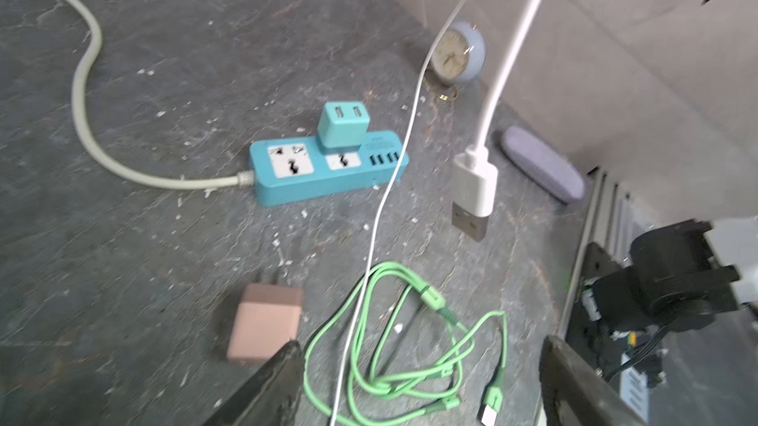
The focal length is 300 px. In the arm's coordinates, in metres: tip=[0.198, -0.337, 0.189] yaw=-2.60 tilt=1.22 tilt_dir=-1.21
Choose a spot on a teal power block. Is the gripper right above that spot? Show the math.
Teal power block: at (299, 173)
Spot straight below the gripper: (316, 418)
Error right in the image ≈ -0.059 m
Error up in the image ≈ 0.169 m
Image right, in the arm's axes = (cos(yaw), sin(yaw)) = (cos(-2.60), sin(-2.60)) = (-0.857, -0.516)
Image up, in the arm's axes = (-sin(yaw), cos(yaw)) = (0.516, -0.857)
Move = error right × image right + error up × image up = -0.059 × (-0.857, -0.516) + 0.169 × (0.516, -0.857) = (0.138, -0.114) m
Target = tip + move = (0.198, -0.337) + (0.138, -0.114) = (0.336, -0.451) m
Length of the move = √(0.138² + (-0.114)²) = 0.179 m
Lined up (within 0.02 m)? 0.179 ≥ 0.02, so no
